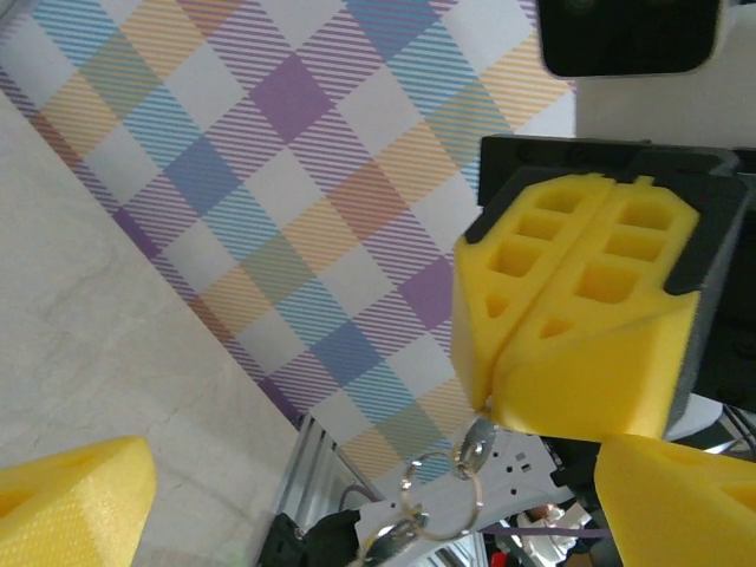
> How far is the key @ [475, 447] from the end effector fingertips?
2.0 centimeters
